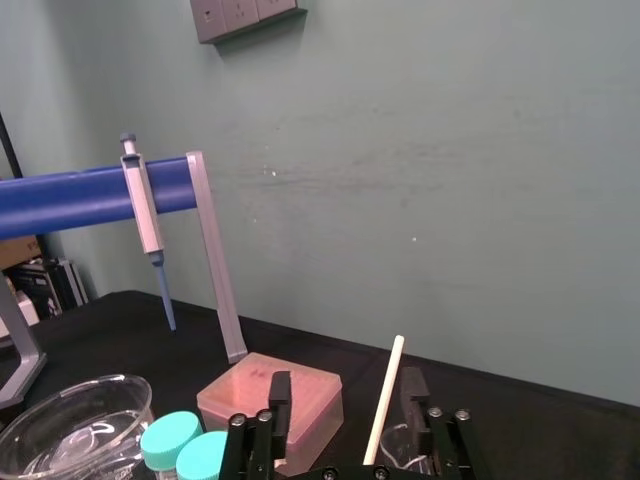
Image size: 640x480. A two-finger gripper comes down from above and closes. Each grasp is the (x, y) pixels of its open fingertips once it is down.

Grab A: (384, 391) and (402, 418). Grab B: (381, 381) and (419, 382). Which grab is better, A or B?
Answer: B

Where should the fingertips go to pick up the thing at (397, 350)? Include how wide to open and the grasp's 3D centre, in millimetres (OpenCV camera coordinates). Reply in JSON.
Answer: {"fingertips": [[364, 415], [414, 424]], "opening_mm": 28, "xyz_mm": [36, 96, 216]}

